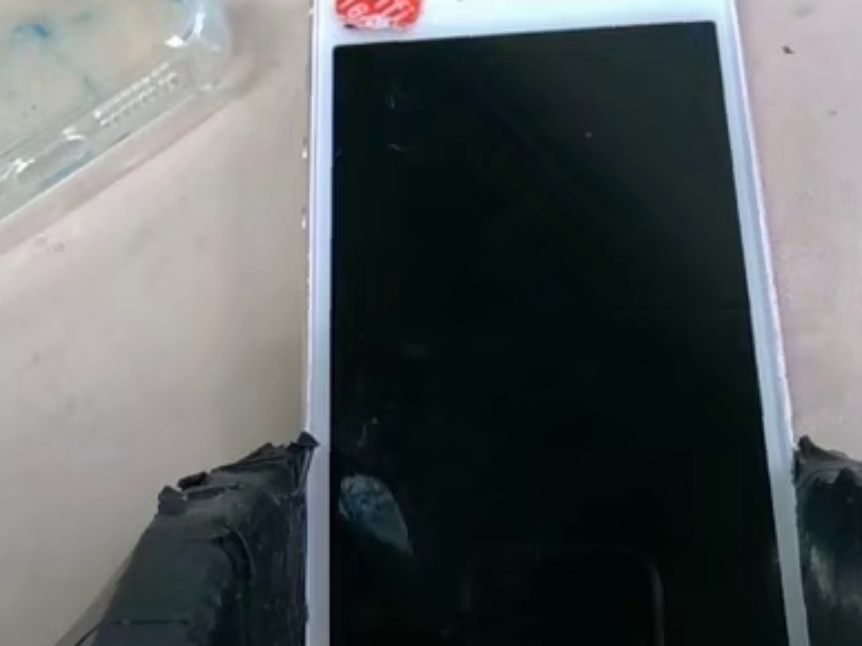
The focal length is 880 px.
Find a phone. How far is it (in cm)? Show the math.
Location: (549, 395)
Endpoints: (312, 436), (790, 404)
Span in the image = √((790 − 312)² + (436 − 404)²) = 479 px
Real span ≈ 5.5 cm
Depth = focal length × real span ÷ span in the image = 880 × 5.5 ÷ 479 = 10.1 cm
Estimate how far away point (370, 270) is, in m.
0.107
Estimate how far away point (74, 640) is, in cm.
6.4
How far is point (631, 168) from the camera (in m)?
0.110
